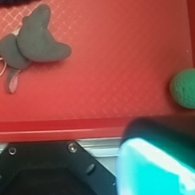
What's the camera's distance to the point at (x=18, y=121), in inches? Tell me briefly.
In camera coordinates, the point at (x=18, y=121) has a depth of 10.9 inches.
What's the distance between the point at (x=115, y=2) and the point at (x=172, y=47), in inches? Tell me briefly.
From the point at (x=115, y=2) to the point at (x=172, y=47) it is 3.1 inches.
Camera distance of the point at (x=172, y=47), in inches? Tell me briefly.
The point at (x=172, y=47) sits 12.6 inches from the camera.
